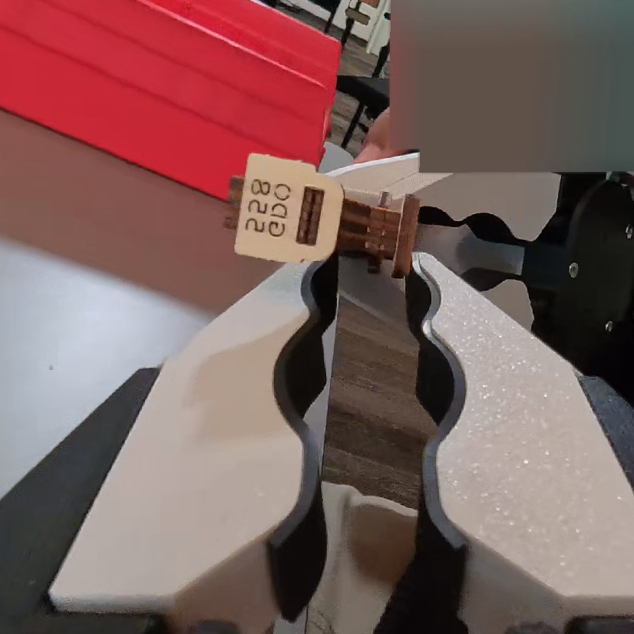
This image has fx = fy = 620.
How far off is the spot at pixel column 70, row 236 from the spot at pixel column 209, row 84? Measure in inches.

Approximately 5.1 inches.

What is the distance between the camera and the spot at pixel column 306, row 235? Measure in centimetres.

I'd estimate 10.3 centimetres.

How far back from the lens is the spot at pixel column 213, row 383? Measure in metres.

About 0.094 metres.

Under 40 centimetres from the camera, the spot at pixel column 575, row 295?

Yes

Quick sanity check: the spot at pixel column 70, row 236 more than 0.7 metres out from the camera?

No

